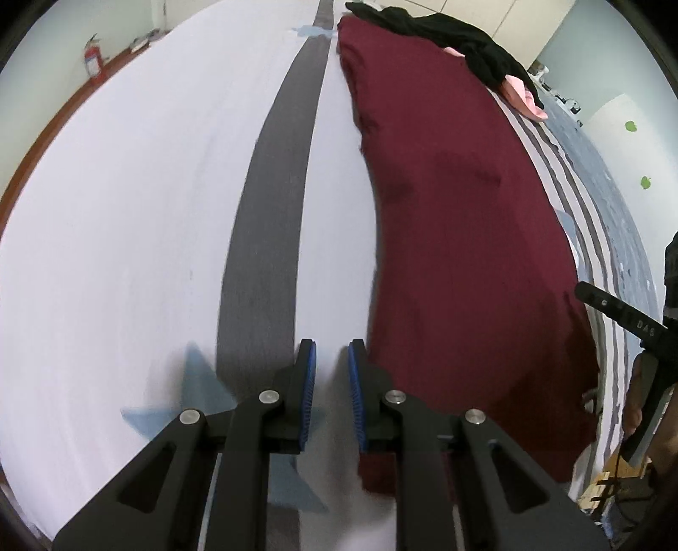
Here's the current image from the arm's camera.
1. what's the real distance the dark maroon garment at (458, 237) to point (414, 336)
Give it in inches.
around 2.9 inches
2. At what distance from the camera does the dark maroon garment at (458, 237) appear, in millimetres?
around 157 millimetres
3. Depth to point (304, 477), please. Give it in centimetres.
around 11.7 centimetres
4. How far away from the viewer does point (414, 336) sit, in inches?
around 5.3 inches
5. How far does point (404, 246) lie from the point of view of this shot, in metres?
around 0.151 metres
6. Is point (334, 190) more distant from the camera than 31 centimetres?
no
